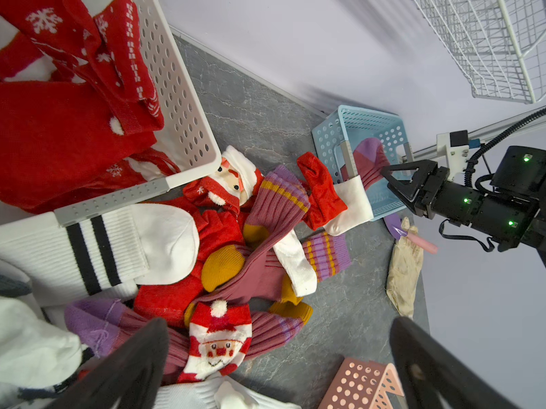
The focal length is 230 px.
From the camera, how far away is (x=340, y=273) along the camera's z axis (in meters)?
0.459

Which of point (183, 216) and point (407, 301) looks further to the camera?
point (407, 301)

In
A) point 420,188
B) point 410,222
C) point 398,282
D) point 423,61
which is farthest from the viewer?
point 410,222

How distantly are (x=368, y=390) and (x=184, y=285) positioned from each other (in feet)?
1.023

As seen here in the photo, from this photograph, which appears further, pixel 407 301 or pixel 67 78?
pixel 407 301

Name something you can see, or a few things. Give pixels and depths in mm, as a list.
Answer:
- maroon-and-orange sock [262, 276]: 338 mm
- red-and-white Santa sock [218, 345]: 255 mm

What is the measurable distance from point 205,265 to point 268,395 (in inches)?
8.06

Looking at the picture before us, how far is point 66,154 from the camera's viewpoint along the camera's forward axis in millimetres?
185

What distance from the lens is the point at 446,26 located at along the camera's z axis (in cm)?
21.2

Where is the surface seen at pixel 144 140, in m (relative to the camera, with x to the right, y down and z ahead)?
(-0.131, -0.061, 0.236)

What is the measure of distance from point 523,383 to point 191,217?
806 millimetres

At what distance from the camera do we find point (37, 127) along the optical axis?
6.86 inches

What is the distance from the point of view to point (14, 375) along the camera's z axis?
167 mm

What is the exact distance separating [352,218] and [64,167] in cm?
38.5

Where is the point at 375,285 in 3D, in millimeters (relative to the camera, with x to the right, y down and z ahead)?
(234, 172, 525)

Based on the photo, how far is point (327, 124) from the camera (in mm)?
446

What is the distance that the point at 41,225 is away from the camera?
0.157 metres

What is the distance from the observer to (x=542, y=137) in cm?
57.3
